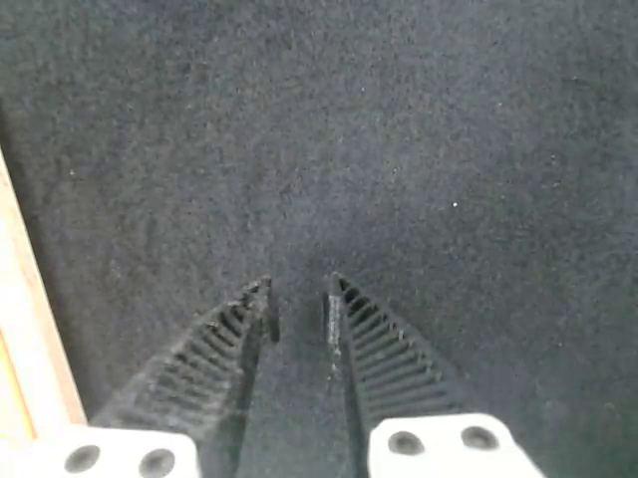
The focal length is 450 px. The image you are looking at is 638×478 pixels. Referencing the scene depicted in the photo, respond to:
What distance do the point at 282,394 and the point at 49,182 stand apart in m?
0.10

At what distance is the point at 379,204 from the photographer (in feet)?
0.46

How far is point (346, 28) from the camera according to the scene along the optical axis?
140 millimetres

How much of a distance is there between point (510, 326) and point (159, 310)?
0.362 ft

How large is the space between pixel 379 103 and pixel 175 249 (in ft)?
0.26

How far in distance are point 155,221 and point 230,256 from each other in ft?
0.08

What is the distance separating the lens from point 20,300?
136 millimetres

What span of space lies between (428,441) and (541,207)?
95 millimetres

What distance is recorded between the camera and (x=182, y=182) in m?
0.14

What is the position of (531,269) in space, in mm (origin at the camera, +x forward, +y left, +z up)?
(142, -63, -9)

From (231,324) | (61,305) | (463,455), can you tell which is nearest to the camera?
(463,455)

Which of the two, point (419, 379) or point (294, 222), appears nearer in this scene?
point (419, 379)

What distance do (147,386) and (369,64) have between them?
0.359ft

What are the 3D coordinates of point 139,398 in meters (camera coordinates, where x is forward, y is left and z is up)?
(0.084, 0.036, -0.030)

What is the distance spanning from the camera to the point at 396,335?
0.10 meters

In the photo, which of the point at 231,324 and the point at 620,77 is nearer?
the point at 231,324

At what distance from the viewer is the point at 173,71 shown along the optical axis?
0.457ft

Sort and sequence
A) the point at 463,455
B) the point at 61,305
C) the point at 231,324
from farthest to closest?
1. the point at 61,305
2. the point at 231,324
3. the point at 463,455

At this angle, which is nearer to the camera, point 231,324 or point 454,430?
point 454,430

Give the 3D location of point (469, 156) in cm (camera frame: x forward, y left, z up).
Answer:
(14.1, -4.3, 2.6)

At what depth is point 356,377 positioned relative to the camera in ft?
0.30

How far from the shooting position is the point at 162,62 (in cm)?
13.9

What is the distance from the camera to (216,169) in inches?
5.51
